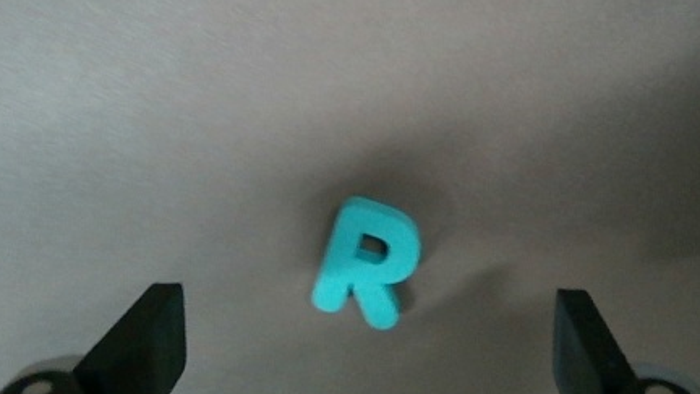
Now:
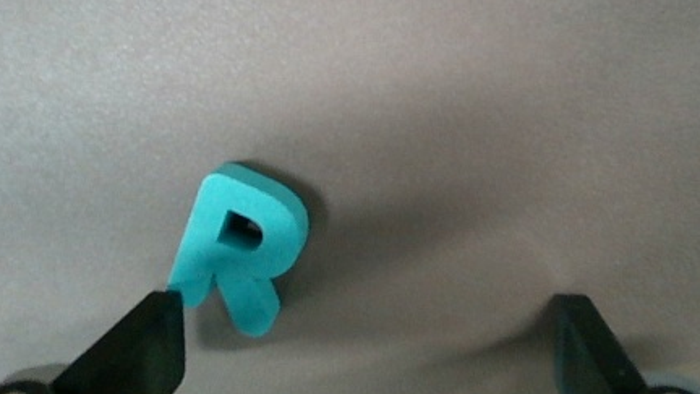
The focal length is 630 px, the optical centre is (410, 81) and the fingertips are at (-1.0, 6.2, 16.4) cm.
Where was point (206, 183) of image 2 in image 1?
[343, 212]
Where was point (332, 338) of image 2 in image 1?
[441, 324]
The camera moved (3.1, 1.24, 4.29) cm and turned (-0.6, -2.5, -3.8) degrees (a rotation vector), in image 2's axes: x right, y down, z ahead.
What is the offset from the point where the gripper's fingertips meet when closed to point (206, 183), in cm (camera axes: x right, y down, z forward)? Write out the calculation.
In image 1: (343, 212)
Lens distortion: small
With the camera's turn undone = (343, 212) rotated by (0.6, 2.5, 3.8) degrees = (363, 201)
Disparity in x = 363 - 206 = 157 px
Pixels from centre = 363 - 410 = -47 px
Depth = (focal length × move right - pixels from centre × move ahead) / disparity = (630 × 3.1 - (-47) × 4.29) / 157 = (1953 - (-201.63)) / 157 = 2154.63 / 157 = 13.7 cm
Right of the camera = (x - centre x) × depth / focal length = (206 - 410) × 13.7 / 630 = -4.4 cm
Down from the camera = (y - centre y) × depth / focal length = (183 - 81) × 13.7 / 630 = 2.2 cm
From the fingertips = (right, down, depth) - fingertips = (-4.4, 2.2, 13.7) - (-1.0, 6.2, 16.4) = (-3.4, -4.0, -2.7) cm
Between the fingers? no
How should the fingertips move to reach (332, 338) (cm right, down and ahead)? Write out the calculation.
In image 1: (441, 324)
Lens distortion: small
With the camera's turn undone = (441, 324) rotated by (0.6, 2.5, 3.8) degrees = (452, 319)
Disparity in x = 452 - 332 = 120 px
Pixels from centre = 452 - 410 = 42 px
Depth = (focal length × move right - pixels from centre × move ahead) / disparity = (630 × 3.1 - 42 × 4.29) / 120 = (1953 - 180.18) / 120 = 1772.82 / 120 = 14.8 cm
Right of the camera = (x - centre x) × depth / focal length = (332 - 410) × 14.8 / 630 = -1.8 cm
Down from the camera = (y - centre y) × depth / focal length = (338 - 81) × 14.8 / 630 = 6.0 cm
From the fingertips = (right, down, depth) - fingertips = (-1.8, 6.0, 14.8) - (-1.0, 6.2, 16.4) = (-0.8, -0.2, -1.6) cm
Between the fingers? yes
